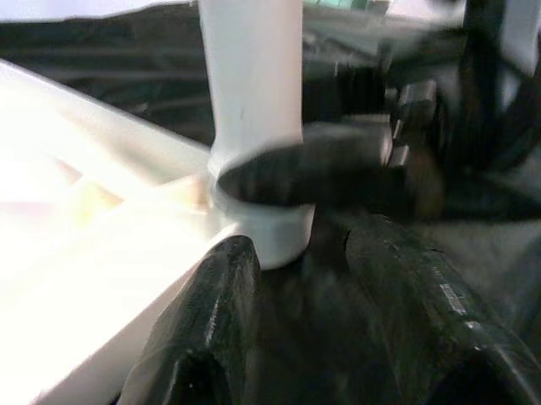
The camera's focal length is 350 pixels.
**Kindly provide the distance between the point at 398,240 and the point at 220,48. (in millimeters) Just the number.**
89

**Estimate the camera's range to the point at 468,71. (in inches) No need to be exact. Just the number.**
4

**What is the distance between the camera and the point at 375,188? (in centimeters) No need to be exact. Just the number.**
11

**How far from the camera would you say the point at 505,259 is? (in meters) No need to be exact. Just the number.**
0.15

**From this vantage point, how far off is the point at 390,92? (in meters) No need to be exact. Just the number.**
0.12

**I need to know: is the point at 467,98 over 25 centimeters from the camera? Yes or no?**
No.

